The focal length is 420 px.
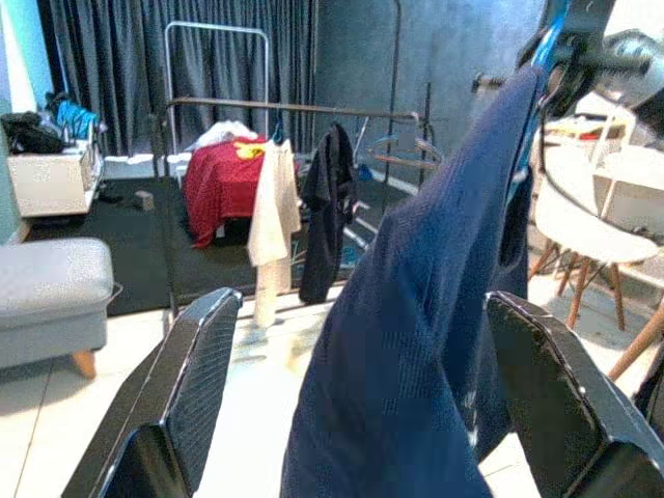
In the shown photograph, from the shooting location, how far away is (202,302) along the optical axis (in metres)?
0.094

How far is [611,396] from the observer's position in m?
0.070

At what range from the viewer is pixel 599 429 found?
66mm

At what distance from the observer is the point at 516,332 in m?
0.094

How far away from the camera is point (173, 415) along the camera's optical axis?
6.9 centimetres

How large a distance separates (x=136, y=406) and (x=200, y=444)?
18mm

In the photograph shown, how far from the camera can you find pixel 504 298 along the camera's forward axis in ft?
0.346

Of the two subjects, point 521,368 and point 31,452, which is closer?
point 521,368

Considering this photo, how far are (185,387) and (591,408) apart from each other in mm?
69

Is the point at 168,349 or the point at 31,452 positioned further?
the point at 31,452

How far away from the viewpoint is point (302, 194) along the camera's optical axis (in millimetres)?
1166

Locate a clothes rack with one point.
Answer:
(295, 106)

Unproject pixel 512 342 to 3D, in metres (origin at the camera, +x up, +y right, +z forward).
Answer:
(-0.022, 0.040, 0.095)

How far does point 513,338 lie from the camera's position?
9.5cm

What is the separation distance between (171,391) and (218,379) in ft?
0.074

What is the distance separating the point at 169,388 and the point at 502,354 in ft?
0.240

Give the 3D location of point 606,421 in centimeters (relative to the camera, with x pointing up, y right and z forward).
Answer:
(-2.8, 4.3, 6.6)

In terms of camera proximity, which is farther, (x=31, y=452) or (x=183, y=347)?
(x=31, y=452)
